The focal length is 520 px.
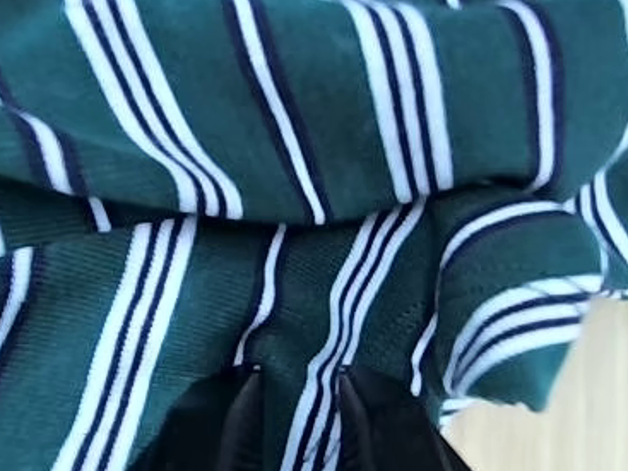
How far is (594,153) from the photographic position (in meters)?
0.100

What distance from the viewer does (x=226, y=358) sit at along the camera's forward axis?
3.69 inches

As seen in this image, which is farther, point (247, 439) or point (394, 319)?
point (394, 319)

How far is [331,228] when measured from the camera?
3.92 inches

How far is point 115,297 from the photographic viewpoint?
84mm

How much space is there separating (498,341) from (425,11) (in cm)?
5.5

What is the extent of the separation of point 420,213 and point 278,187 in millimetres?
29

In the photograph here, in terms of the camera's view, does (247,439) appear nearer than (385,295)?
Yes

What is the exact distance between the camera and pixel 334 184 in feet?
0.306

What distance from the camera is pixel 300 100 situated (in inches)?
3.46

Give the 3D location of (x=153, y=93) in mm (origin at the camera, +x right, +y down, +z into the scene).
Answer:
(-24, -21, 83)

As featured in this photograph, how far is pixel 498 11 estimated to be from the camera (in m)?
0.095

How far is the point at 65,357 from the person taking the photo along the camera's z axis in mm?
80

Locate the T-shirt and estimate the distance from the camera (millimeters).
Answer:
[269, 93], 87 millimeters

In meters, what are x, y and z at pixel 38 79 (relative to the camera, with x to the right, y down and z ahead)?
(-0.040, -0.022, 0.081)

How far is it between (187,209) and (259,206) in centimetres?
1.2

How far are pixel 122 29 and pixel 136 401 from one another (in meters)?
0.058
